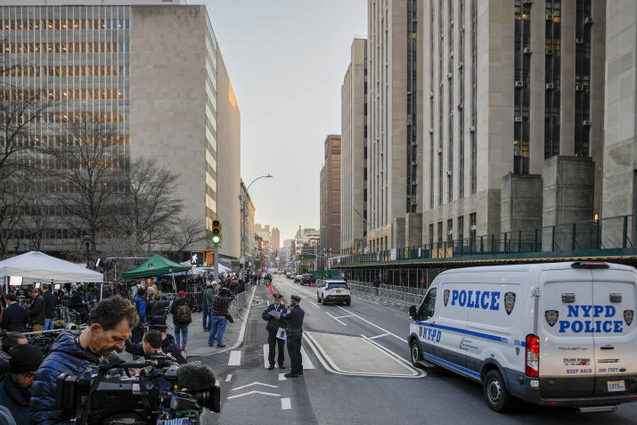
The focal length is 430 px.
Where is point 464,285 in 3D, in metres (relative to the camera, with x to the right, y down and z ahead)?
(2.94, 1.50, 8.89)

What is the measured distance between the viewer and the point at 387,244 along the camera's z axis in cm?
6435

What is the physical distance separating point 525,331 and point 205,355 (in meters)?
8.89

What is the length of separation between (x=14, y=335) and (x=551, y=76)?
43.0 m

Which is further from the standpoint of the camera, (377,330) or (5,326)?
(377,330)

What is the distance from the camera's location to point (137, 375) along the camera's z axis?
289cm

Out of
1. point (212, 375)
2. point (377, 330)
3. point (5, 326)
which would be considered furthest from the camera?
point (377, 330)

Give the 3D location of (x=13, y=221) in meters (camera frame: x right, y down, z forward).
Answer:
(-24.97, 0.74, 33.88)

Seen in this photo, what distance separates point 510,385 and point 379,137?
69.1 m

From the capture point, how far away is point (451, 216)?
43389 mm

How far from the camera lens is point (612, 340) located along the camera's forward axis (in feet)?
22.6

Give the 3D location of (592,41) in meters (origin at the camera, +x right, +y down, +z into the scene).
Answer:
(22.65, -14.07, 38.51)

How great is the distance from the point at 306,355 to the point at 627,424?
7.70 metres

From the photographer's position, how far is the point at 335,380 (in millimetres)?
9478

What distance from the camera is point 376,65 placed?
78327mm

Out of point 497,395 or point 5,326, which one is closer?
point 497,395

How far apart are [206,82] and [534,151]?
53544 mm

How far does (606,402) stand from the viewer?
6.76 m

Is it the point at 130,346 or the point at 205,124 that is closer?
the point at 130,346

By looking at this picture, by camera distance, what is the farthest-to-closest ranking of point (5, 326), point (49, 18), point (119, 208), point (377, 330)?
point (49, 18) → point (119, 208) → point (377, 330) → point (5, 326)

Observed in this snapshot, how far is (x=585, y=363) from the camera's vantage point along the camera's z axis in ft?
22.1

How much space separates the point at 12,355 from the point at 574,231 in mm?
20818

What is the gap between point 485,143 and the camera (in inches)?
1469
